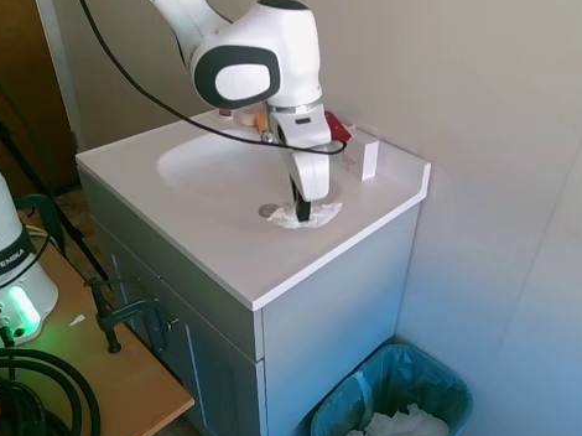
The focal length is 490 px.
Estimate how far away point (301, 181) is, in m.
0.673
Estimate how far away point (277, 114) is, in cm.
67.9
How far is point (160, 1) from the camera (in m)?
0.647
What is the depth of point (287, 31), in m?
0.615
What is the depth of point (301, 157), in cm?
66.3
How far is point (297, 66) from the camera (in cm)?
64.0
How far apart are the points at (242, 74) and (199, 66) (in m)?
0.052
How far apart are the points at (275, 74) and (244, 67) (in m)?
0.043
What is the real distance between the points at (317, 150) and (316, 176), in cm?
3.6
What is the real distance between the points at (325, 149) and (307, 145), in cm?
2.7
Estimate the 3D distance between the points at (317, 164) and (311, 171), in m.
0.013
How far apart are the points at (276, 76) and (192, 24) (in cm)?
15.7
